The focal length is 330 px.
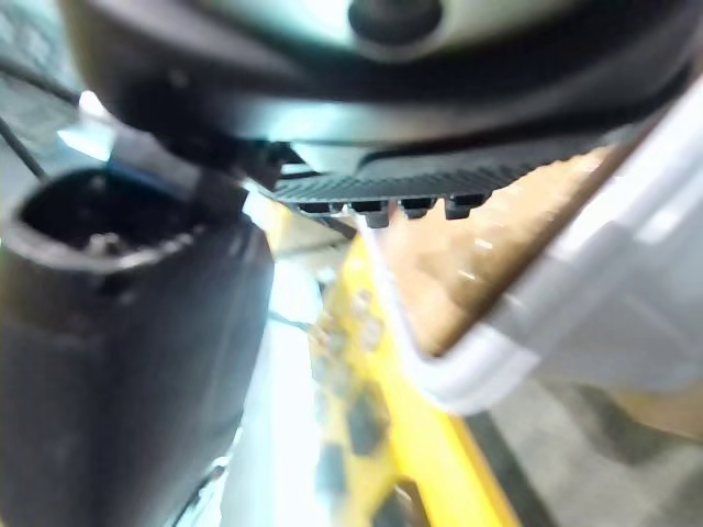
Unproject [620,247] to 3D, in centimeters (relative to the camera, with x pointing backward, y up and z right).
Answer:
(-16.2, 1.2, 12.7)

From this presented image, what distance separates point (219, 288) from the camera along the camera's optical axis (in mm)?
60

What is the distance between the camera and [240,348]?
0.231ft

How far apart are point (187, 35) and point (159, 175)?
0.02 metres

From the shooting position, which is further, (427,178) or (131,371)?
(427,178)

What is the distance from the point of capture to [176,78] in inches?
1.74

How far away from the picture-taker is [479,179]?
2.77 inches

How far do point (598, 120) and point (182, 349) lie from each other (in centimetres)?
7.7

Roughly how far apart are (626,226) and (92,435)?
207 mm

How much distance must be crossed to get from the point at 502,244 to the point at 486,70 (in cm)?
19.8

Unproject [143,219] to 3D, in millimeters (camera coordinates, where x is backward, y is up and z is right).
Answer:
(-50, 8, -33)

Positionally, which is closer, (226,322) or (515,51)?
(515,51)

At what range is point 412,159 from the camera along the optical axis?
0.204 feet

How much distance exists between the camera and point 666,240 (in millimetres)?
151

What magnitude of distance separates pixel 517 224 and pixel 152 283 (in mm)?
221

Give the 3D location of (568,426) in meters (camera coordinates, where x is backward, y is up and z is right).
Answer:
(-0.679, -0.314, 0.425)

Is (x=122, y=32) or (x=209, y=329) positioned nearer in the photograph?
(x=122, y=32)

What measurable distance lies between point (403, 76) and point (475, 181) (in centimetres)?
3.3

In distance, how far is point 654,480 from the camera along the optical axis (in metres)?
0.53

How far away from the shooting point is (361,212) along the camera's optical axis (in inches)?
4.30

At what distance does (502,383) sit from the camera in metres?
0.20
